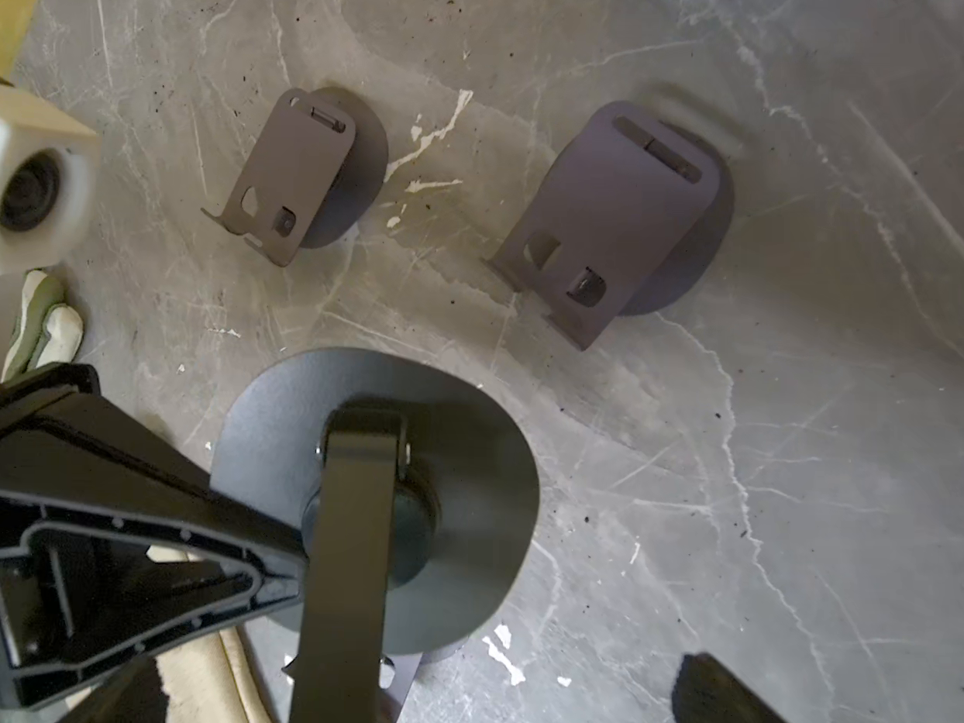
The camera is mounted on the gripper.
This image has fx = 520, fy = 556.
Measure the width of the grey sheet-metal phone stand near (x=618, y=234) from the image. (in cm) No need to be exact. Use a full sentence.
The true width of the grey sheet-metal phone stand near (x=618, y=234) is 8 centimetres.

